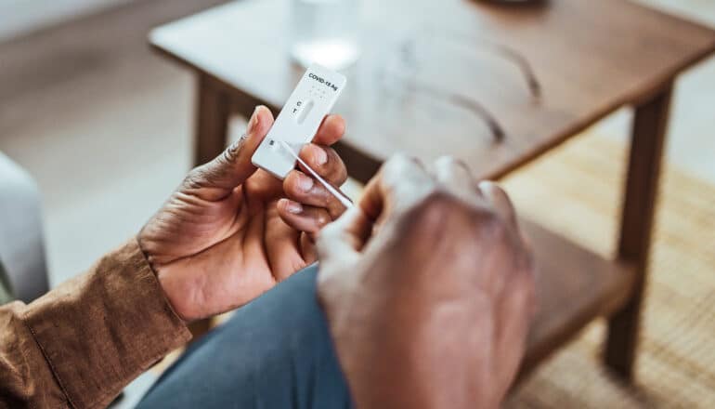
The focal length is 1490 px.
The span of the eyeglasses along its longest direction is 14.1 centimeters.
Of the eyeglasses and the white swab stick, the camera is farther from the eyeglasses.
